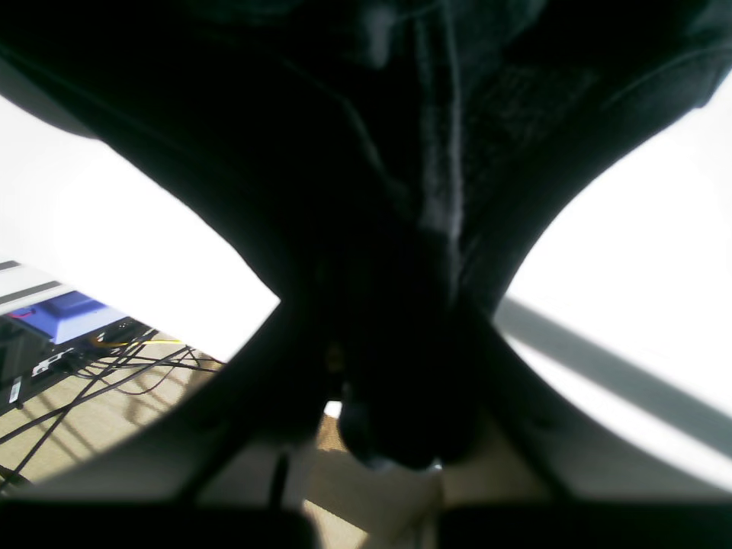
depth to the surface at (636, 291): 17.7 centimeters
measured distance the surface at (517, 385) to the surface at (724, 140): 15.6 centimeters
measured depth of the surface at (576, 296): 18.1 centimeters
